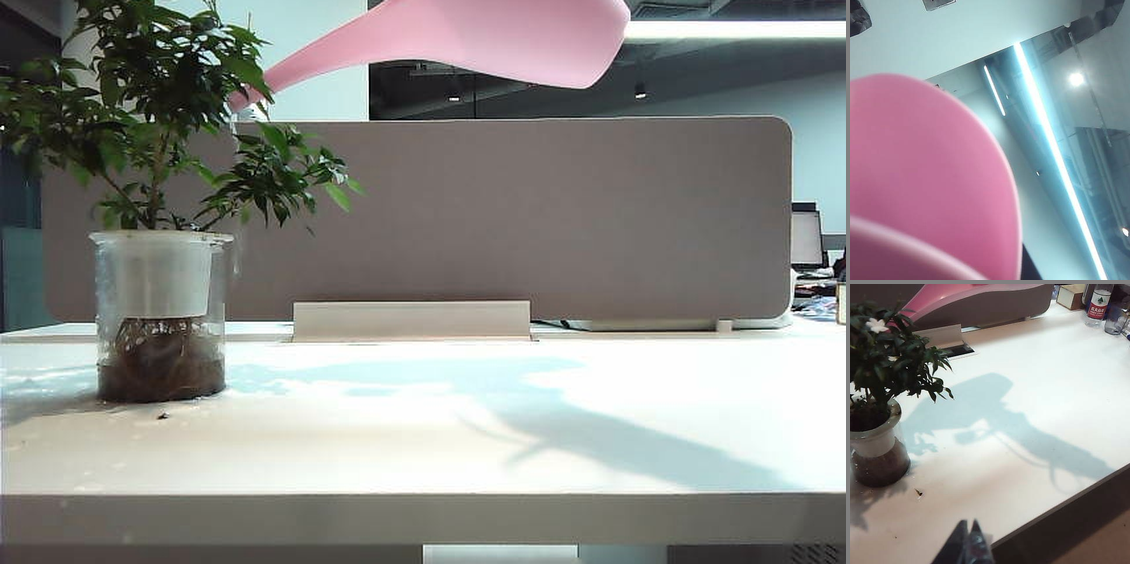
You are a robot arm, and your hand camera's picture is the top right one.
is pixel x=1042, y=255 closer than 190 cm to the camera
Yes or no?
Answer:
no
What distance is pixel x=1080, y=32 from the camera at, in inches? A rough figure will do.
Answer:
110 in
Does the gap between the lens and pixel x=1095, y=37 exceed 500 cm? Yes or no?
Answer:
no
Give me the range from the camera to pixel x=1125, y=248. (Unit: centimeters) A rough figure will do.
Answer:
408 cm
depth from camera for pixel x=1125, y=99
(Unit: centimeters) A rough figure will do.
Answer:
255 cm
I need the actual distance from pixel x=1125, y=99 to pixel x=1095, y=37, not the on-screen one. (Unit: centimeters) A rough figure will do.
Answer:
68 cm
